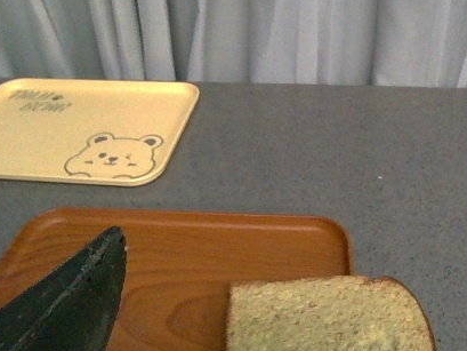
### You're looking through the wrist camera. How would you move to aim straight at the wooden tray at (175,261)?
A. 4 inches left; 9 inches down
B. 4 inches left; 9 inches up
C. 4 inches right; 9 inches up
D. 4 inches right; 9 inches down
A

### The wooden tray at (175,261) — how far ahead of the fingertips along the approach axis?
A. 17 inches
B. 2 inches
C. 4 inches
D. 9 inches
D

